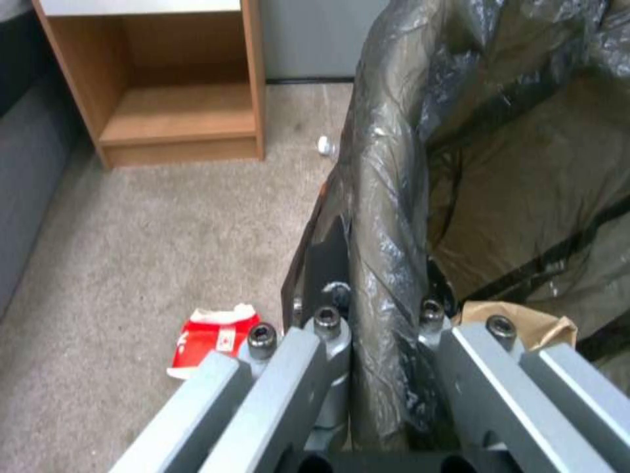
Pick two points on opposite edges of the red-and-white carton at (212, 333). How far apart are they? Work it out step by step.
Physical size ≈ 13.6 cm
Endpoints: (174, 351), (258, 314)
Apparent size = √((258 - 174)² + (351 - 314)²) = 92 px
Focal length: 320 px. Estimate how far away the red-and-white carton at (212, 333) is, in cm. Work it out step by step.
Distance from the camera = focal length · physical size / apparent size = 320 · 13.6 / 92 = 47.3 cm
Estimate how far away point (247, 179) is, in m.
0.752
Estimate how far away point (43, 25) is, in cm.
58.6
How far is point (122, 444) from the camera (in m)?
0.440
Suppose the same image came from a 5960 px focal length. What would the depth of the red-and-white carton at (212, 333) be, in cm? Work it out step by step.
Distance from the camera = focal length · physical size / apparent size = 5960 · 13.6 / 92 = 881.0 cm
